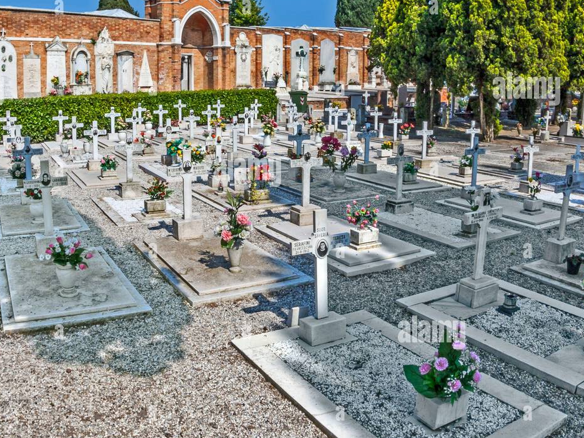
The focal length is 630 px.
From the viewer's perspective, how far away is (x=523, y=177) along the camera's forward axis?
19371 mm

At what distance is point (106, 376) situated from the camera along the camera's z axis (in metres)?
6.94

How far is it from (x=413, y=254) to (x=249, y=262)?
9.82ft

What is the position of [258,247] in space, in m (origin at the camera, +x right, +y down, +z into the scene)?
(-0.63, 0.53, 11.90)

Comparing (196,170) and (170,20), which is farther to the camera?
(170,20)

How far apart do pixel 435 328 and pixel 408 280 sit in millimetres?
2041

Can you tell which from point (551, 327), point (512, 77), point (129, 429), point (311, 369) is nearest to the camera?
point (129, 429)

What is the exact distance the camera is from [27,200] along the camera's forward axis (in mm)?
14734

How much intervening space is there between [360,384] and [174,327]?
8.95 ft

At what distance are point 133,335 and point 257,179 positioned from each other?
8368 millimetres

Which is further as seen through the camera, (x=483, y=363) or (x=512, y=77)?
(x=512, y=77)

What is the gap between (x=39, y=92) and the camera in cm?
3198

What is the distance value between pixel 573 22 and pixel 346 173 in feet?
47.4

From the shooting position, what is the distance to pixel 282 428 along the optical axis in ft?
19.9

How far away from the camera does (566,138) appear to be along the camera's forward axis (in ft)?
95.0

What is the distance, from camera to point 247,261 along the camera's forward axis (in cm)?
1081

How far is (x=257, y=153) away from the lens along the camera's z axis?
15.8 meters

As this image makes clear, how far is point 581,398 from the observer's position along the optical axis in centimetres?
689

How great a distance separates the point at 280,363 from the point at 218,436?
1.49 m

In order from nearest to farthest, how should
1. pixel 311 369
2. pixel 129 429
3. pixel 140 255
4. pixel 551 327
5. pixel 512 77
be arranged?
pixel 129 429 → pixel 311 369 → pixel 551 327 → pixel 140 255 → pixel 512 77

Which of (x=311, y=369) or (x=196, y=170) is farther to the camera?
(x=196, y=170)

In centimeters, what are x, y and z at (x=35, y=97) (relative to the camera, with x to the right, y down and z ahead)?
(-1293, -614, 3074)

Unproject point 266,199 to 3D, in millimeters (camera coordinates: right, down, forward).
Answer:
(-641, -483, 15619)
